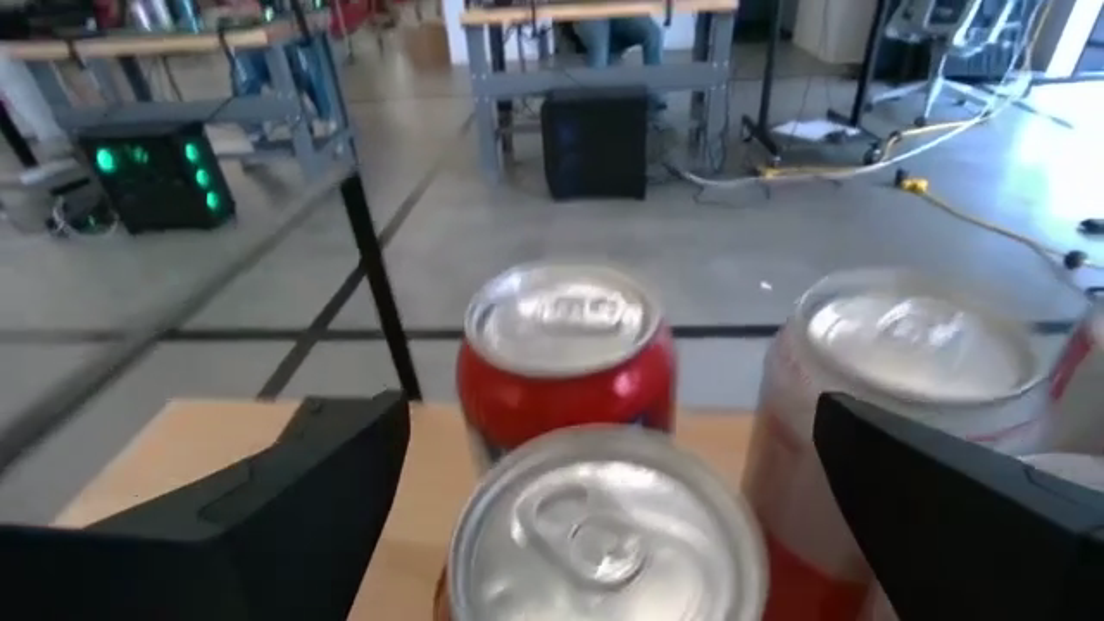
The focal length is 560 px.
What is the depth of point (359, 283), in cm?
217.1
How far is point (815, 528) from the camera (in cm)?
14.9
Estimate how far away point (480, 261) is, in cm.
222.9
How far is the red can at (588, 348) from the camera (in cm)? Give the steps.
Physical size: about 6.0 cm
Edge pixels: (457, 372), (669, 334)
Size in pixels = sqrt((669 - 457)^2 + (372 - 334)^2) = 215 px
Distance = focal length * physical size / size in pixels = 560 * 6.0 / 215 = 15.6 cm
